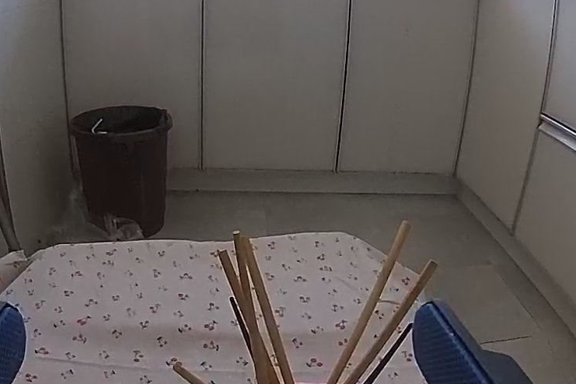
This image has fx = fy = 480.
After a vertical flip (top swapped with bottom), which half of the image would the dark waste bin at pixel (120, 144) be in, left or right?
left

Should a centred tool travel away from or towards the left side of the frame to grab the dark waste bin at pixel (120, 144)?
towards

